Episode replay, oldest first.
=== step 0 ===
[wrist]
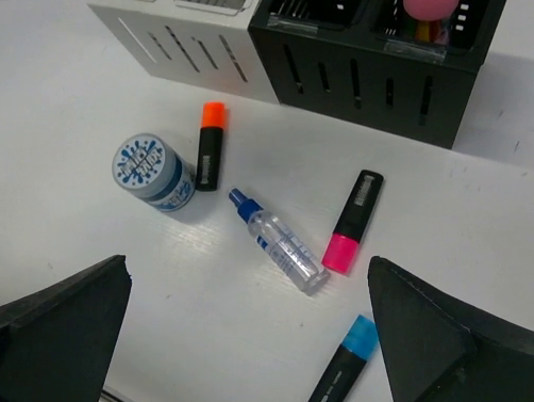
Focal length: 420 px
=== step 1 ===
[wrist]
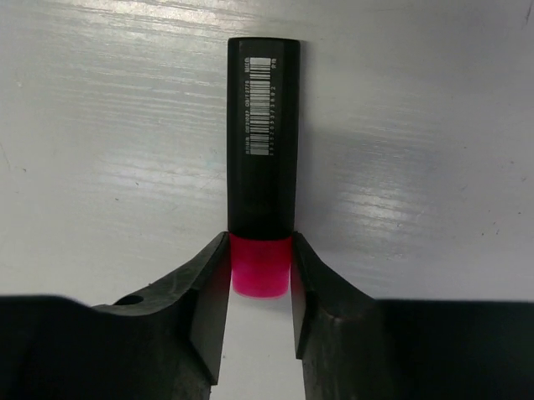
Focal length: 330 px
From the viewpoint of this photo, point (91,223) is 155 millimeters away.
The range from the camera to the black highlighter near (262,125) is 116 millimeters.
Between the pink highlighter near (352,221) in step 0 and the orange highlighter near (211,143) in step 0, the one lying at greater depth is the orange highlighter.
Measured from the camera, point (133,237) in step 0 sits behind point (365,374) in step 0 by 106 millimeters.
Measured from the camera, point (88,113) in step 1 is 131 millimeters away.
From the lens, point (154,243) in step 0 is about 464 millimeters away.
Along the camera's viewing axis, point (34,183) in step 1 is 149 millimeters out.
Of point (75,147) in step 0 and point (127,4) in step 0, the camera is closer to point (127,4) in step 0.
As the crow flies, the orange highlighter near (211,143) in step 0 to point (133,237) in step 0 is 139 millimeters.
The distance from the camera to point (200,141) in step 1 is 132 millimeters.
